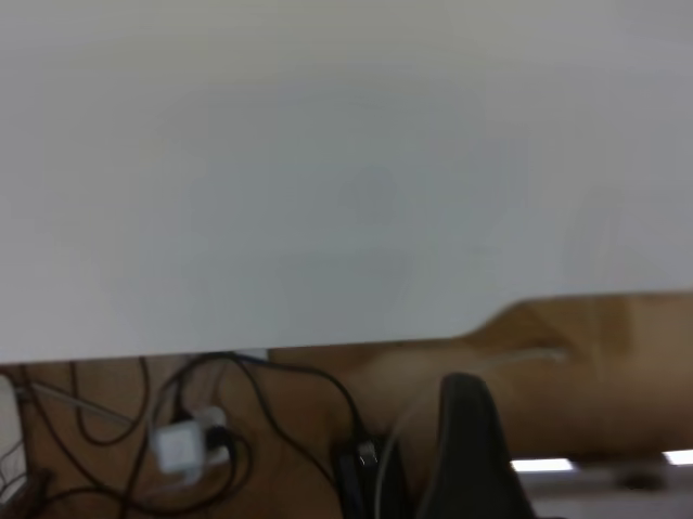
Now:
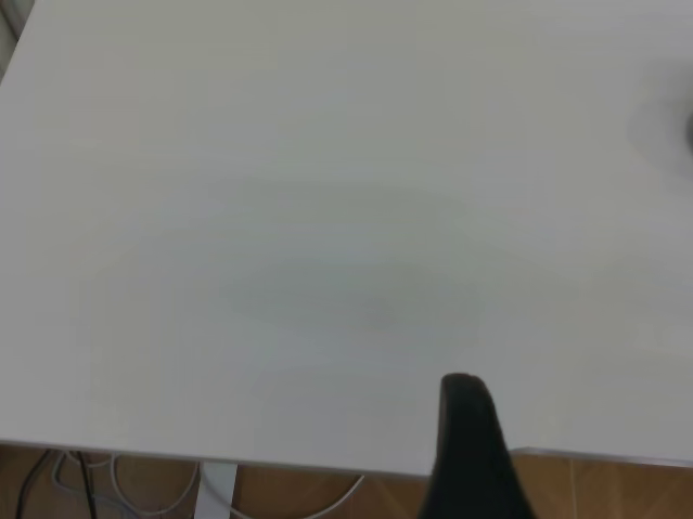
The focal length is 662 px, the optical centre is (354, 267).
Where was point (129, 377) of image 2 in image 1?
[128, 286]
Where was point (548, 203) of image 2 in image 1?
[539, 25]
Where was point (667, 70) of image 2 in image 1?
out of view
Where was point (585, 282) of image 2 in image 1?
[583, 114]
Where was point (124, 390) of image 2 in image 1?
[126, 299]
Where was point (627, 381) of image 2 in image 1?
[629, 217]
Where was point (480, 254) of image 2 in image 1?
[469, 99]
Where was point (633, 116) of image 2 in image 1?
out of view
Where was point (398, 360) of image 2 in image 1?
[393, 230]
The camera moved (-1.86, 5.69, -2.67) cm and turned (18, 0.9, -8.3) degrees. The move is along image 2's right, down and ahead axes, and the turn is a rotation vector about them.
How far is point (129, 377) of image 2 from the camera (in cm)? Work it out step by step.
Match in image 1: (128, 286)
Lens distortion: small
Without the rotation = (128, 286) rotated by (-18, -0.9, 8.3) degrees = (88, 466)
Parallax in y = 466 − 377 = 89 px
Pixels from centre = 466 − 267 = 199 px
Depth = (focal length × move down − pixels from centre × move ahead) / parallax = (662 × 5.69 − 199 × (-2.67)) / 89 = (3766.78 − (-531.33)) / 89 = 4298.11 / 89 = 48.3 cm
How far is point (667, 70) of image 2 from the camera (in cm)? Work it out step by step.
Match in image 1: out of view, so can't triangulate
Estimated depth ≈ 61.8 cm
